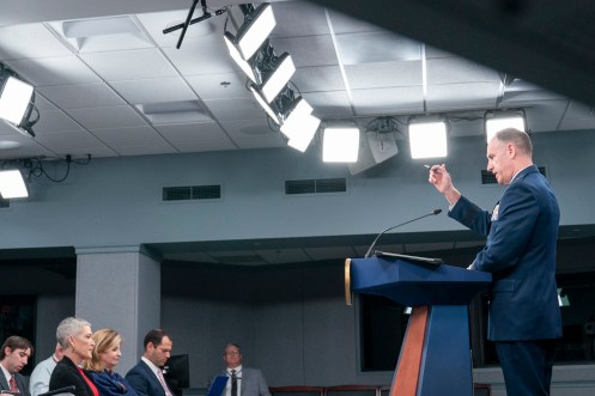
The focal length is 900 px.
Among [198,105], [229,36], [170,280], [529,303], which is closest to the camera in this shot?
[529,303]

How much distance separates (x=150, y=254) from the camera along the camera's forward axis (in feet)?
29.1

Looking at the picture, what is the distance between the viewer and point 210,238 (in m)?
8.46

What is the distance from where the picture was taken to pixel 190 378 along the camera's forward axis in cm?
1096

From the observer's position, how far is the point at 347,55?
20.7ft

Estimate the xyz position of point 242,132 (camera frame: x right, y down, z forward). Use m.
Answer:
(-0.50, -0.59, 8.03)

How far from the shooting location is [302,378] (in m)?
10.9

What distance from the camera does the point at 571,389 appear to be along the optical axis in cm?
986

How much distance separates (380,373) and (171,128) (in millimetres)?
4426

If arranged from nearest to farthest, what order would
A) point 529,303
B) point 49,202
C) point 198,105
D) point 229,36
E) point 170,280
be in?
point 529,303, point 229,36, point 198,105, point 49,202, point 170,280

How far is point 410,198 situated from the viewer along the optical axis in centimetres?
812

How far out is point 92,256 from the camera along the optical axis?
869 centimetres

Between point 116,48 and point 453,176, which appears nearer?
point 116,48

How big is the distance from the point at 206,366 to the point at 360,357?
74.0 inches

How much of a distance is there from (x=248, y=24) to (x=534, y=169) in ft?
7.73

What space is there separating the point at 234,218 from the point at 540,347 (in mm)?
5518

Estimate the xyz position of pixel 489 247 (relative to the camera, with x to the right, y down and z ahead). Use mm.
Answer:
(674, 172, 3164)

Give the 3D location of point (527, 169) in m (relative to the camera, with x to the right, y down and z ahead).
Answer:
(0.85, -0.11, 3.32)

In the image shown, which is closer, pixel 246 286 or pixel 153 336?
pixel 153 336

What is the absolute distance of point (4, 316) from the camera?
11.3 meters

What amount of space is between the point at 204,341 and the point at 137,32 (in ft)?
19.3

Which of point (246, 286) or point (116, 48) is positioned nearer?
point (116, 48)

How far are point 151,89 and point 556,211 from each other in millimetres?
4307
